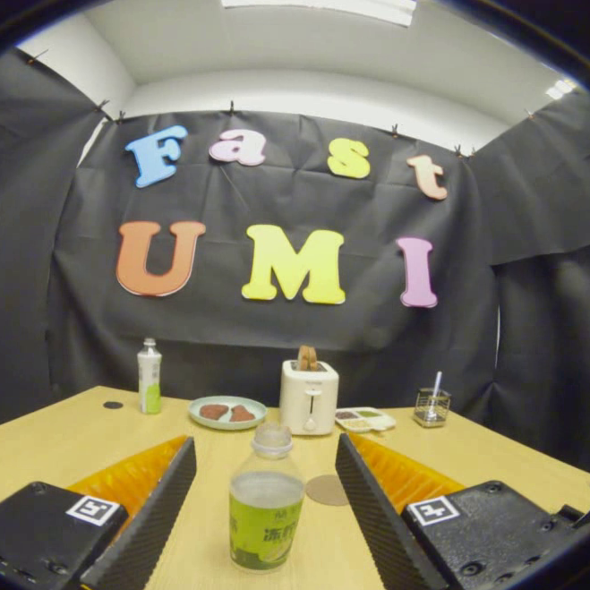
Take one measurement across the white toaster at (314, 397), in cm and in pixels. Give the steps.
Real span ≈ 12.7 cm
Edge pixels: (280, 397), (337, 398)
Span in pixels = √((337 - 280)² + (398 - 397)²) = 57 px
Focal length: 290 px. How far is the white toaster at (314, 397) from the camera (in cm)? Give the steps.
Distance from the camera = focal length · real span / span in pixels = 290 · 12.7 / 57 = 64.6 cm
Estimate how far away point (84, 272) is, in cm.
83.8
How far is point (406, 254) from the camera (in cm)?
97.0
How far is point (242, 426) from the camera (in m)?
0.625
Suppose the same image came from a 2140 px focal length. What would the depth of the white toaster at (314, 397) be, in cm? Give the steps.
Distance from the camera = focal length · real span / span in pixels = 2140 · 12.7 / 57 = 476.8 cm
